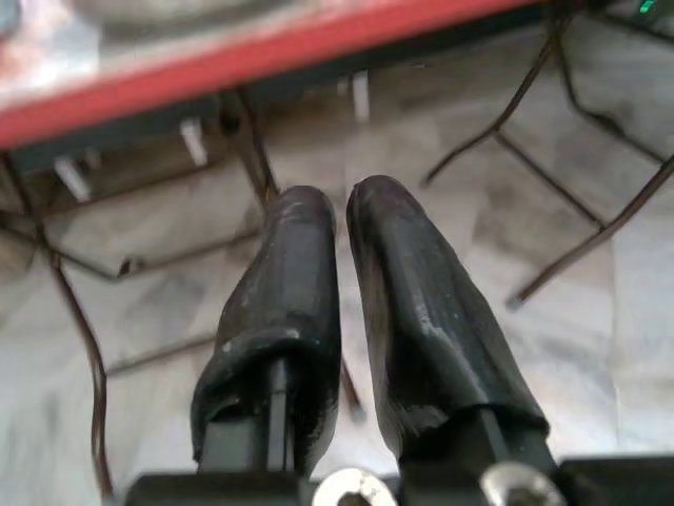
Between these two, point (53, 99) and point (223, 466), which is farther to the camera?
point (53, 99)

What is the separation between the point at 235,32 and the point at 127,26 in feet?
0.193

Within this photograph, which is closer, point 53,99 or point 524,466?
point 524,466

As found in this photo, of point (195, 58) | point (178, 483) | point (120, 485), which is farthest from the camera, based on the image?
point (120, 485)

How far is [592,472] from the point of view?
0.195 ft

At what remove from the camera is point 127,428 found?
2.835ft

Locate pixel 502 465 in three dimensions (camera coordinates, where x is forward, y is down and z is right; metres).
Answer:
(0.062, 0.032, 0.024)

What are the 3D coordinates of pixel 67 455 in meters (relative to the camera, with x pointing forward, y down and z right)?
(0.844, 0.410, -0.533)

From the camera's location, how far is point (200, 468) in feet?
0.219

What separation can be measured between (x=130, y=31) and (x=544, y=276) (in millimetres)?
955

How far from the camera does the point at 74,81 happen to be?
0.201 metres

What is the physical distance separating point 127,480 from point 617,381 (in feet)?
3.043

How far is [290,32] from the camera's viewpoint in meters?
0.202

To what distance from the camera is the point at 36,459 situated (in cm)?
85.2

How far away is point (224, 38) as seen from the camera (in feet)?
0.661

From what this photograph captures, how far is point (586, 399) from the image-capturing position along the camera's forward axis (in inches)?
30.37

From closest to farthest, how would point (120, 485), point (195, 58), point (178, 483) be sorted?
1. point (178, 483)
2. point (195, 58)
3. point (120, 485)

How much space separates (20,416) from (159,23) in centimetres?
105.6

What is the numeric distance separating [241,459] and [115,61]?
0.207 m

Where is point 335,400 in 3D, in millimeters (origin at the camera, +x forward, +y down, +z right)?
(80, 28, 0)

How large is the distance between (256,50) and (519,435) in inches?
7.82

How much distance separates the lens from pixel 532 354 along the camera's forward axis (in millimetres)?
846
